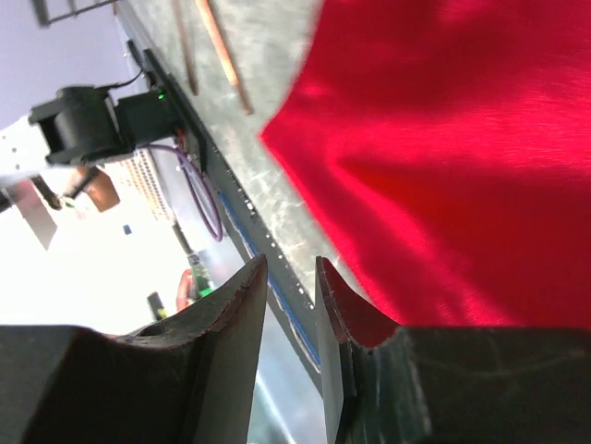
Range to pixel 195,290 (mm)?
That's 1001 mm.
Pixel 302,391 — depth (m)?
The depth is 0.458 m.
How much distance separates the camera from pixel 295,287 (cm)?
Around 33.9 cm.
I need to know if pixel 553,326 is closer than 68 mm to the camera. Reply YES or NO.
NO
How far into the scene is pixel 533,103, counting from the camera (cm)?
Approximately 9.9 cm.
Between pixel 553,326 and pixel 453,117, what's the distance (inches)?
It comes to 3.0 in.
